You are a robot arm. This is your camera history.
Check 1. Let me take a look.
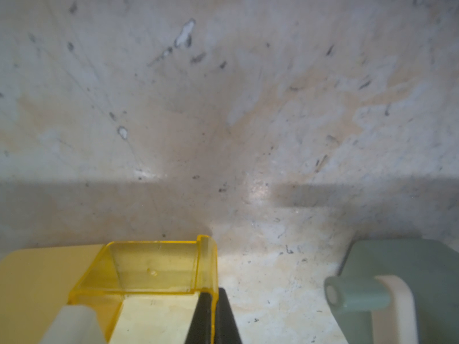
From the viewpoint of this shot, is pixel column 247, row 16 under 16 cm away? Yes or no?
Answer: yes
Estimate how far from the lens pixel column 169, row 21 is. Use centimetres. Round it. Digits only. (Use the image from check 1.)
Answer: 7
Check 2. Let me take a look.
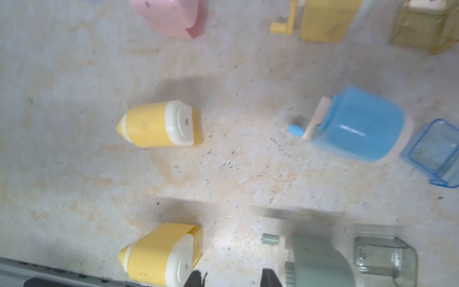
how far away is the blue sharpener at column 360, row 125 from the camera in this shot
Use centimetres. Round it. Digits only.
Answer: 19
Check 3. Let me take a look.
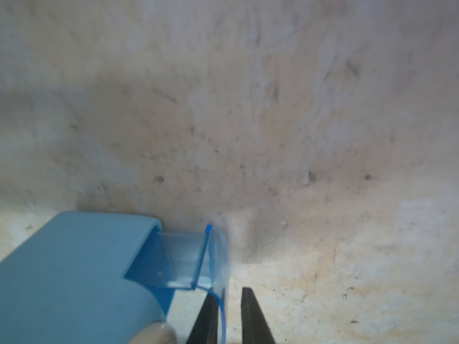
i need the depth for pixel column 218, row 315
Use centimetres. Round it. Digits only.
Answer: 8
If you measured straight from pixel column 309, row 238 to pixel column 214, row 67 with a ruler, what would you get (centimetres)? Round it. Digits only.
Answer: 8
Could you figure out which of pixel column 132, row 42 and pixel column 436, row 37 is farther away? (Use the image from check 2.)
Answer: pixel column 132, row 42
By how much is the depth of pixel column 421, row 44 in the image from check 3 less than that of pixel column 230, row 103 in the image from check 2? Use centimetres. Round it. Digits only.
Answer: 24
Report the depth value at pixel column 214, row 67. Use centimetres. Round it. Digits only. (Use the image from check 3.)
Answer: 6
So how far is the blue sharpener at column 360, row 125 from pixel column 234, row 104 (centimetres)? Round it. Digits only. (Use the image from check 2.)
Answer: 16
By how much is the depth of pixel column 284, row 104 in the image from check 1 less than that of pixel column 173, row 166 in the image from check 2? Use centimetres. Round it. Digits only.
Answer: 23
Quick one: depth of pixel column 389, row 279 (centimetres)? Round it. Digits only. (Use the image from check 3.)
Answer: 10
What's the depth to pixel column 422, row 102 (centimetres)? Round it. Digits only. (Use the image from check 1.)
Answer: 9
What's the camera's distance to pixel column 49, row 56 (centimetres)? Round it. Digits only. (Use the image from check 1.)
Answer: 6
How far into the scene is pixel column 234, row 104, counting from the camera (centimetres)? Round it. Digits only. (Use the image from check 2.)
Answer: 29
